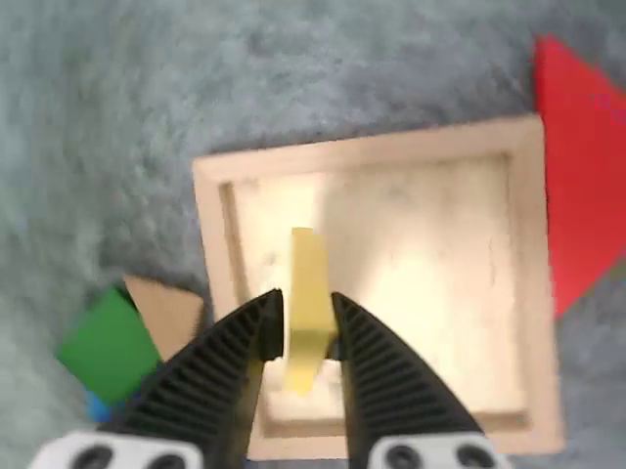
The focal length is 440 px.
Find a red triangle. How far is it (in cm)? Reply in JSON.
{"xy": [581, 106], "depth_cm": 15.3}
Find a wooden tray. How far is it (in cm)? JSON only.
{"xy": [428, 217], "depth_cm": 17.1}
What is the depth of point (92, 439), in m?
0.075
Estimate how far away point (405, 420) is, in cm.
8.4
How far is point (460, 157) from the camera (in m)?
0.165
